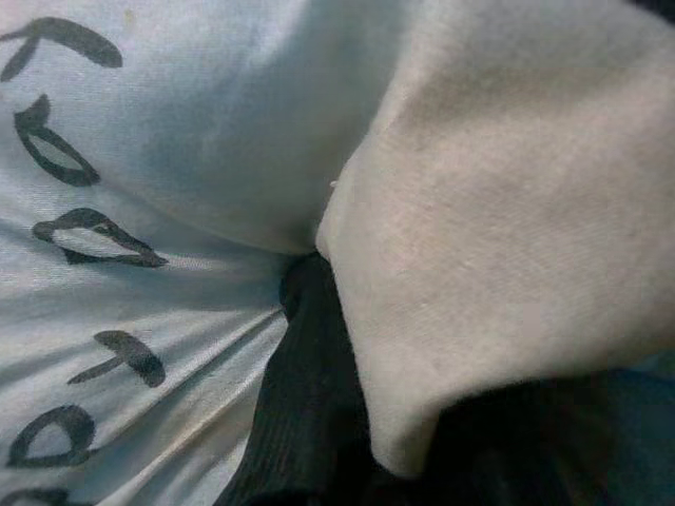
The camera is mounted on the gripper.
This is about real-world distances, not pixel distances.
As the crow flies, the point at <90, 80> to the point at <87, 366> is 51 millimeters.
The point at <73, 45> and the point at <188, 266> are 40 millimeters apart.
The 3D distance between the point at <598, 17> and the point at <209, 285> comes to 78 millimeters.
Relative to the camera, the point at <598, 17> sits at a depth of 59 millimeters.
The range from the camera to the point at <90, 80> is 64 millimeters.
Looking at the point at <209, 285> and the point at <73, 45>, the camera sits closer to the point at <73, 45>.
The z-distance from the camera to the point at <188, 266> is 83 millimeters.
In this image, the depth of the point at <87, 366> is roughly 81 millimeters.
